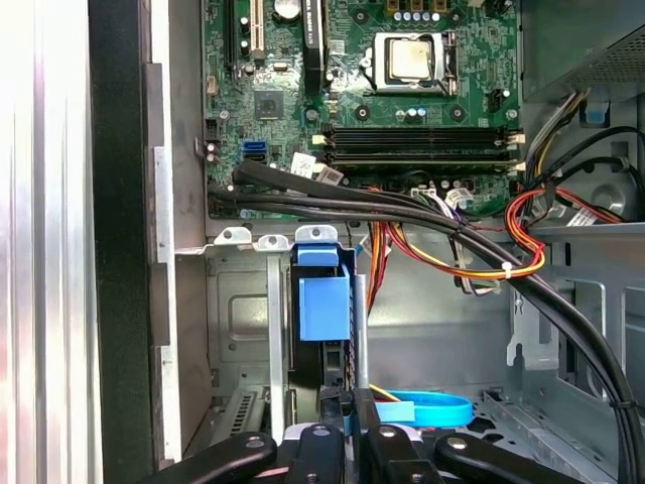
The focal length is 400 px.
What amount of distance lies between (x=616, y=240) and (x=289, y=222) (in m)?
0.212

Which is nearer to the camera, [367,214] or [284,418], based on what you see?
[284,418]

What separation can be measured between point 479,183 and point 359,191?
0.127 m

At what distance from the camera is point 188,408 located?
0.242 meters

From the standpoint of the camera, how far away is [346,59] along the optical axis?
305 millimetres

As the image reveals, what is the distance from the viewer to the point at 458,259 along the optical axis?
262mm

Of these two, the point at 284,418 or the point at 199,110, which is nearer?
the point at 284,418

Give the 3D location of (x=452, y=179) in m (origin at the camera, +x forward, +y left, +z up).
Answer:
(0.304, -0.099, 0.051)

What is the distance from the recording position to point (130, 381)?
146 millimetres

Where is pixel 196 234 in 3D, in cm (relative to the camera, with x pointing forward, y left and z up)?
(27.5, 8.8, 0.9)

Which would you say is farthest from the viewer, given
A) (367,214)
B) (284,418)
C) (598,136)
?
(598,136)

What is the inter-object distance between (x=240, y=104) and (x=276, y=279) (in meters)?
0.186

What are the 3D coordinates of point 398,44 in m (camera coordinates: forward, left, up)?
(0.301, -0.058, 0.154)

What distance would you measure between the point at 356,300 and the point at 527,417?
0.199 m

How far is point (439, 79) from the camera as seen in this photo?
0.303 metres

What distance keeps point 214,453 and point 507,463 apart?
71 millimetres

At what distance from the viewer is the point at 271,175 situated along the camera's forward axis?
0.790ft

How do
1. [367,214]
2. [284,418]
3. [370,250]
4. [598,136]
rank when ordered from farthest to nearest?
[598,136], [370,250], [367,214], [284,418]

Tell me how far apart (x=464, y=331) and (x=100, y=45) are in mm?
308

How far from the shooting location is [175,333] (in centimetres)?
15.5

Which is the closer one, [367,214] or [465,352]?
[367,214]

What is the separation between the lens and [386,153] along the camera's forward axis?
29.8cm

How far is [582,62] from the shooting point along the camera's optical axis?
256 mm
